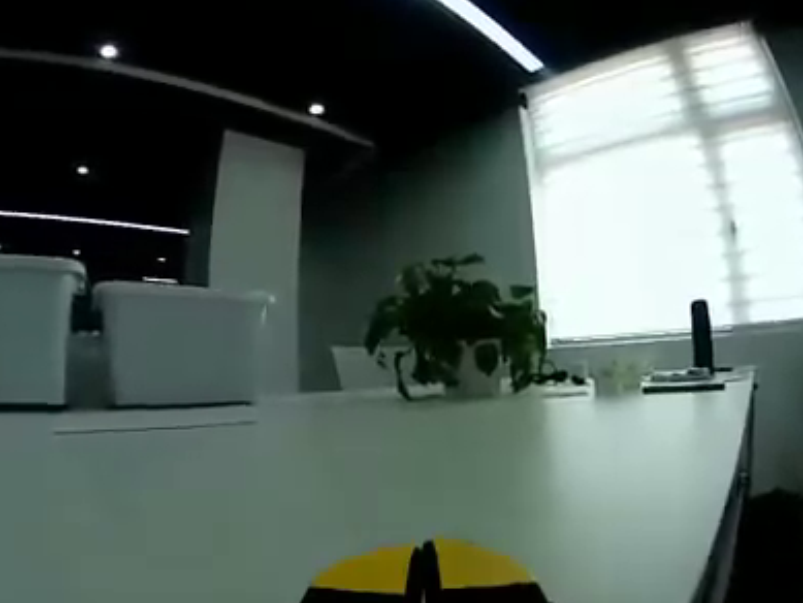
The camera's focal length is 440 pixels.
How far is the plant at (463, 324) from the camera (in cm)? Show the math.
True size ≈ 39.4 cm
Opposite edges: (367, 330), (544, 320)
Apparent size = √((544 − 367)² + (330 − 320)²) = 177 px
Distance = focal length × true size ÷ apparent size = 440 × 39.4 ÷ 177 = 97.9 cm
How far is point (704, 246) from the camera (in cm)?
189.3
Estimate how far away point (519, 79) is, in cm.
270.0
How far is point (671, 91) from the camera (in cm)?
194.3
